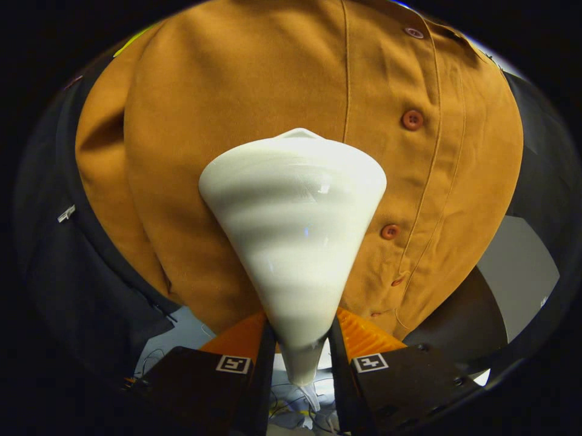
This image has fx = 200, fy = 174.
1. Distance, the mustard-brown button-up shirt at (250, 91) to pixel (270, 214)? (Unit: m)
0.073
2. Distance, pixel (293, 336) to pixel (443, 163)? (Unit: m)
0.169
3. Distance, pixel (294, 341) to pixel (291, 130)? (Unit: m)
0.139
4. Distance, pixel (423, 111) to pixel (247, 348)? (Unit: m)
0.185
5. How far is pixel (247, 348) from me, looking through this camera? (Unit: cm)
7.9
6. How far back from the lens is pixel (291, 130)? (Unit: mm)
93
